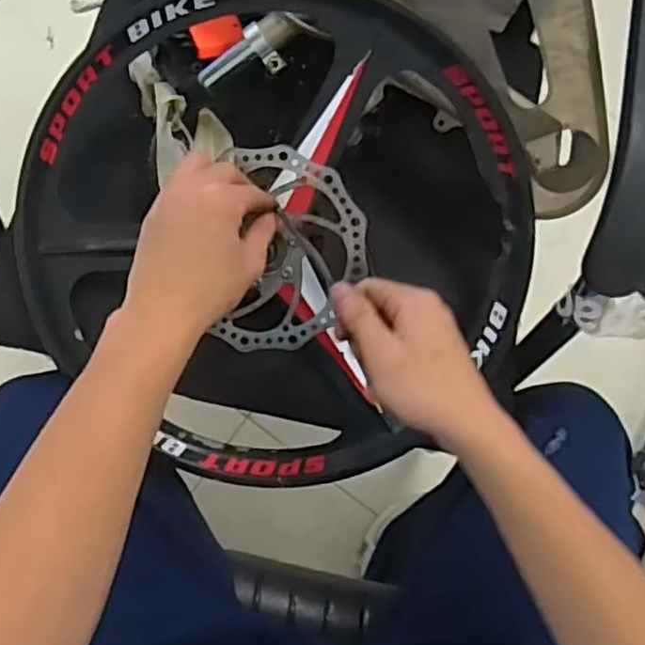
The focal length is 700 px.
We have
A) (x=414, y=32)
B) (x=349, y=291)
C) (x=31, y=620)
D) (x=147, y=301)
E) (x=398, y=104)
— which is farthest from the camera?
(x=398, y=104)

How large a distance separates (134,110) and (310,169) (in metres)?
0.230

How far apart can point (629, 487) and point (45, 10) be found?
1171 millimetres

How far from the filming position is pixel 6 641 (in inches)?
11.79

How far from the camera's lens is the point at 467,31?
55.3 centimetres

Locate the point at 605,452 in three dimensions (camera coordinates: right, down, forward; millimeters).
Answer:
(241, 110, 630)

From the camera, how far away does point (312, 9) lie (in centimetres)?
53.0

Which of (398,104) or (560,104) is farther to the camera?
(398,104)

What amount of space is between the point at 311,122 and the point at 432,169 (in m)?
0.169

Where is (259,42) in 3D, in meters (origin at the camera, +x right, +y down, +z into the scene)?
(-0.054, -0.244, 0.587)

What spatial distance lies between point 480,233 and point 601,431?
0.656 feet

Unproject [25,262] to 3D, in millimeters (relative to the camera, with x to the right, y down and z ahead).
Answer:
(-245, -49, 557)

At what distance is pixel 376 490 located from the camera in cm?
104.5

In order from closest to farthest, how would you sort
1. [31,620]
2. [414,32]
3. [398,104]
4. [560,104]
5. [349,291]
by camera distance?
[31,620] < [349,291] < [414,32] < [560,104] < [398,104]

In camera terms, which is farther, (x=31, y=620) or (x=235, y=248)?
(x=235, y=248)

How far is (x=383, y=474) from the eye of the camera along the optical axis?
1.050 m

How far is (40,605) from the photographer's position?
0.315 metres

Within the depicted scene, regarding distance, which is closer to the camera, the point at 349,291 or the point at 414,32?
the point at 349,291

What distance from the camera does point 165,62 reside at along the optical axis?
64.8 cm

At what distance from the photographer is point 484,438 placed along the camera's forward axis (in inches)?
16.13

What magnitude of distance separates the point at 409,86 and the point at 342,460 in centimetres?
32.0

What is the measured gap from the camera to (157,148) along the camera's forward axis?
55.9 cm

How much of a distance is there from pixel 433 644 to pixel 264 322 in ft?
0.895
